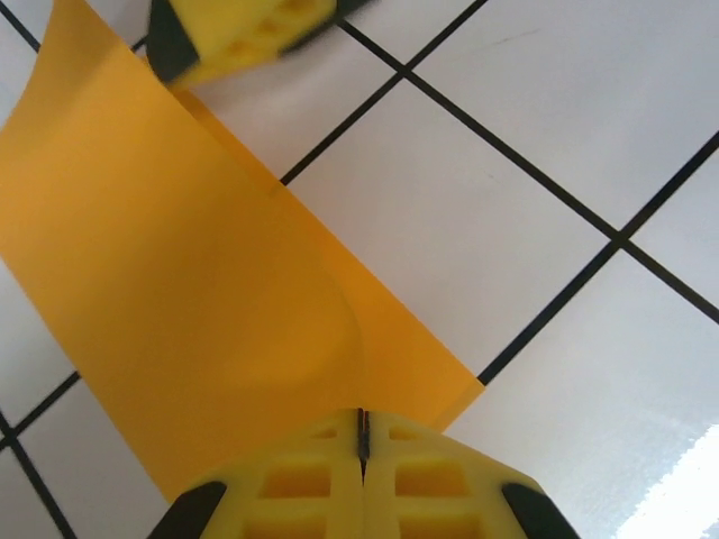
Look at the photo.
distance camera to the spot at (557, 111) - 160 millimeters
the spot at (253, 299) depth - 157 millimeters
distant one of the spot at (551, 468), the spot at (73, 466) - the spot at (73, 466)
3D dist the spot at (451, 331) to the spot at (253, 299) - 69 millimeters
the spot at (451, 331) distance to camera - 146 millimeters
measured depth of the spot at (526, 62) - 166 millimeters
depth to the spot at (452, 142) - 163 millimeters
